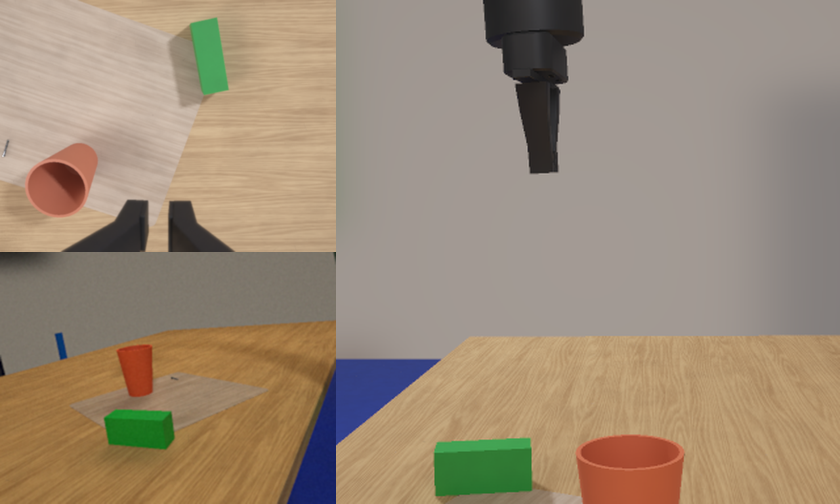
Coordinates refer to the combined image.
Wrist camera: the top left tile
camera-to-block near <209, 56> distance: 36 cm
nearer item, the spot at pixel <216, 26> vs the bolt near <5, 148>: the spot at pixel <216, 26>
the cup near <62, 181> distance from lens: 41 cm
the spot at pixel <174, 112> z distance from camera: 41 cm
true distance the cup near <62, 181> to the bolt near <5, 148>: 9 cm
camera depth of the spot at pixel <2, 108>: 42 cm
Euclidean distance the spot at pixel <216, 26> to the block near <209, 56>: 3 cm
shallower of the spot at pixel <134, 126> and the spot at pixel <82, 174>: the spot at pixel <82, 174>
